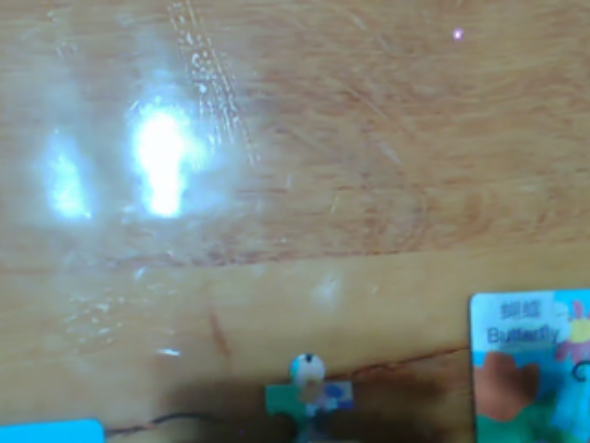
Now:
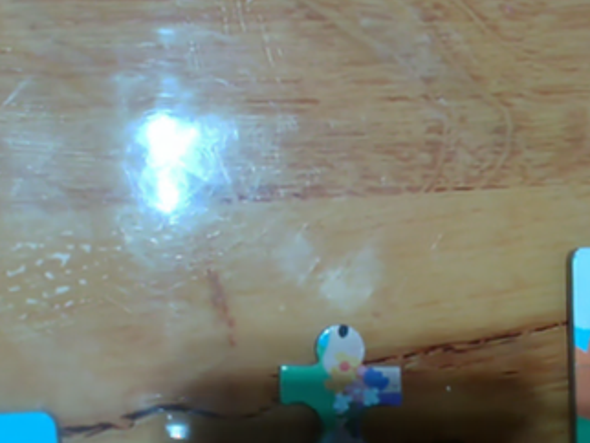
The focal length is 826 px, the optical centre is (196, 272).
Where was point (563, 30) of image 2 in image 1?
[462, 136]
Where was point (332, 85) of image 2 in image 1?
[297, 179]
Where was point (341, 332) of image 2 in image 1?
[308, 359]
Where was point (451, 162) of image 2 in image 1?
[383, 233]
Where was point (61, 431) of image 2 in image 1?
[106, 432]
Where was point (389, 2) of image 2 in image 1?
[337, 118]
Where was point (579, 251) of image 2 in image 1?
[476, 296]
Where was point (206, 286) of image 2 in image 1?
[208, 326]
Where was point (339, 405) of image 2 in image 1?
[309, 412]
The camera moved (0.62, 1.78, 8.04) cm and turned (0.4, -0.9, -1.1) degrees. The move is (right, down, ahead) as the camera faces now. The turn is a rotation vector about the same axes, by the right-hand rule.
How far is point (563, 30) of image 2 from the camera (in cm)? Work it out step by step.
Match in image 1: (462, 136)
Lens distortion: small
With the camera's turn undone = (462, 136) rotated by (-0.4, 0.9, 1.1) degrees = (479, 146)
Shift in y = 146 - 30 = 116 px
Pixels from centre = 146 - 272 = -126 px
Depth = (focal length × move down - pixels from centre × move ahead) / shift = (826 × 1.78 - (-126) × 8.04) / 116 = (1470.28 - (-1013.04)) / 116 = 2483.32 / 116 = 21.4 cm
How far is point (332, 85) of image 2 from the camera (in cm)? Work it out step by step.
Match in image 1: (297, 179)
Lens distortion: small
With the camera's turn undone = (297, 179) rotated by (-0.4, 0.9, 1.1) degrees = (312, 187)
Shift in y = 187 - 85 = 102 px
Pixels from centre = 187 - 272 = -85 px
Depth = (focal length × move down - pixels from centre × move ahead) / shift = (826 × 1.78 - (-85) × 8.04) / 102 = (1470.28 - (-683.4)) / 102 = 2153.68 / 102 = 21.1 cm
